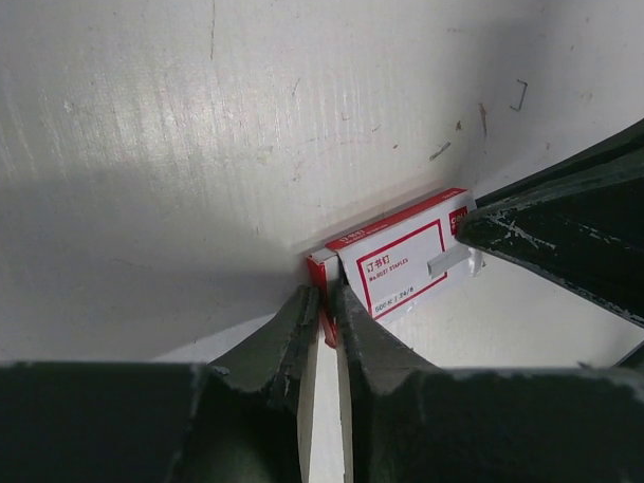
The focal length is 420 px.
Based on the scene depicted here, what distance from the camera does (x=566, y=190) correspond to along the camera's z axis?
14.2 centimetres

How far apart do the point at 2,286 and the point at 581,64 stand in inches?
10.18

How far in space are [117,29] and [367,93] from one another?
7.9cm

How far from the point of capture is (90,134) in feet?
0.336

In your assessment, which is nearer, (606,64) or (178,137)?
(178,137)

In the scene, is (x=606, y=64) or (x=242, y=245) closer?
(x=242, y=245)

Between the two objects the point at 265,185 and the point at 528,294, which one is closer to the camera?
the point at 265,185

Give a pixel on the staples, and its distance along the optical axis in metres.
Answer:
(405, 266), 0.160 metres

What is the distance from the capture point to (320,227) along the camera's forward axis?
148mm

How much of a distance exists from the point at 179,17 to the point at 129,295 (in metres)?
0.076

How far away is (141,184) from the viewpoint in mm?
112

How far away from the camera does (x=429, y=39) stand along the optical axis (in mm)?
153

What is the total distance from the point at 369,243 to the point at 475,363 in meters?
0.126

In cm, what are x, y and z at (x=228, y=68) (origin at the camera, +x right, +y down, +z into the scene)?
(-2.6, -4.9, 11.6)

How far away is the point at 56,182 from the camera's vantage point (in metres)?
0.101

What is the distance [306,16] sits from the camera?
0.125 metres

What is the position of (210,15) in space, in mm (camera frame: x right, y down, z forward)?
(-30, -60, 110)

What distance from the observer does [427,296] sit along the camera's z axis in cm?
16.9
